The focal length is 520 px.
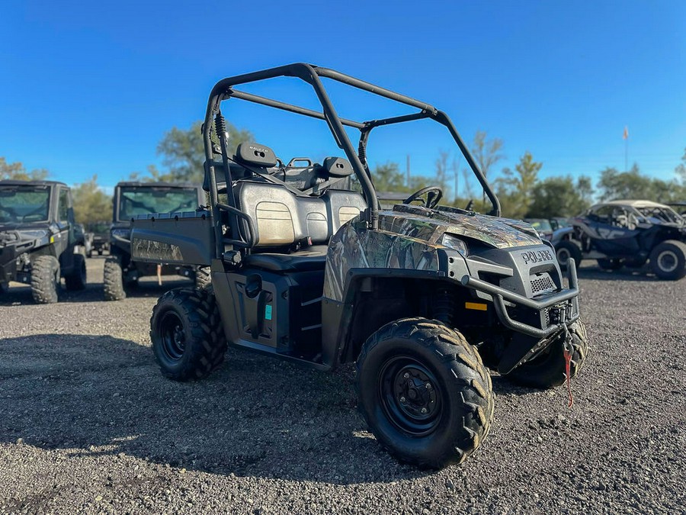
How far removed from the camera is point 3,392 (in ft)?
13.6

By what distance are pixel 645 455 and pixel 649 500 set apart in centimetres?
52

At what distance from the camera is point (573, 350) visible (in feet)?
11.8

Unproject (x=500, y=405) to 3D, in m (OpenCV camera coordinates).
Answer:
(1.11, 1.04, 3.67)

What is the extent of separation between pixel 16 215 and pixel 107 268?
1.98 metres

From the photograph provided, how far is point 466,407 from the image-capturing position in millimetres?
2576

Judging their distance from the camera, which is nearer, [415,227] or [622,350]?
[415,227]

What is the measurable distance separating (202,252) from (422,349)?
228 cm

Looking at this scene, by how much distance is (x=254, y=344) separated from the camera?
3.96m

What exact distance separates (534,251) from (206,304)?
2.62 meters

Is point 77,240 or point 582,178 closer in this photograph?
point 77,240

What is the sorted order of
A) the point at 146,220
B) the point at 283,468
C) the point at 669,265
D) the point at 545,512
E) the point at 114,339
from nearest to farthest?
1. the point at 545,512
2. the point at 283,468
3. the point at 146,220
4. the point at 114,339
5. the point at 669,265

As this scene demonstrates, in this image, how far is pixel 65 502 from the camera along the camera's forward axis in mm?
2539

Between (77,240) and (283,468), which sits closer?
(283,468)

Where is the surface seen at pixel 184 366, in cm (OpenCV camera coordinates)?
(-128, 88, 421)

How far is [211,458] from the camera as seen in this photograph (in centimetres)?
297

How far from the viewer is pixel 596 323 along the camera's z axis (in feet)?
21.4

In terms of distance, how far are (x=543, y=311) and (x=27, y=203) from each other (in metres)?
9.33

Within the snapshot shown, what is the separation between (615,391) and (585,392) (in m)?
0.23

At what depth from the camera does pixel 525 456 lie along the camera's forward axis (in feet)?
9.62

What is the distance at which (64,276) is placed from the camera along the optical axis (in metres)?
9.94

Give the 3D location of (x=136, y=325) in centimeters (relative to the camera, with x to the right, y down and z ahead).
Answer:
(-267, 88, 674)

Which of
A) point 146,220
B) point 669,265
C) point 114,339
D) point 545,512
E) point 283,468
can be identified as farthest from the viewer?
point 669,265
